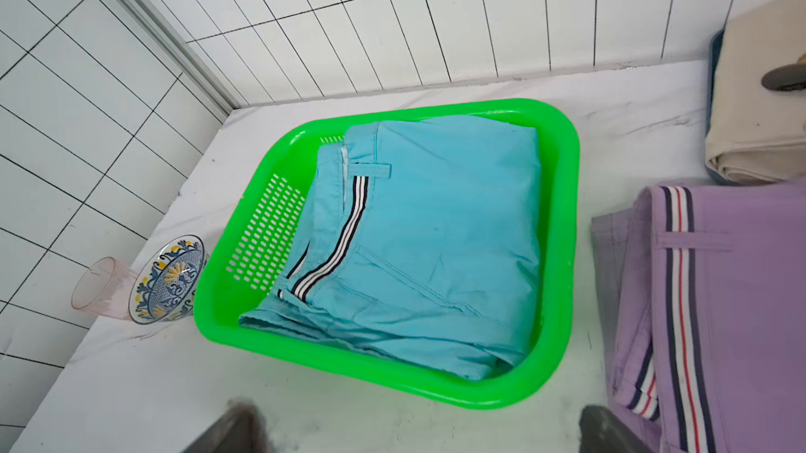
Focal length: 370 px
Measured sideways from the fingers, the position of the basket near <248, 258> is 21.2 centimetres to the left.
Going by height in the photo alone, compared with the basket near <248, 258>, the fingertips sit lower.
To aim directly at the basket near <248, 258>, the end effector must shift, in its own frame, down.
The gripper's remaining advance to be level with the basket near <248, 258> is 30.9 centimetres.
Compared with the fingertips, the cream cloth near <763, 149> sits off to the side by 28.9 centimetres to the right.
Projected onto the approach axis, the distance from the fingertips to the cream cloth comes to 24.5 centimetres.
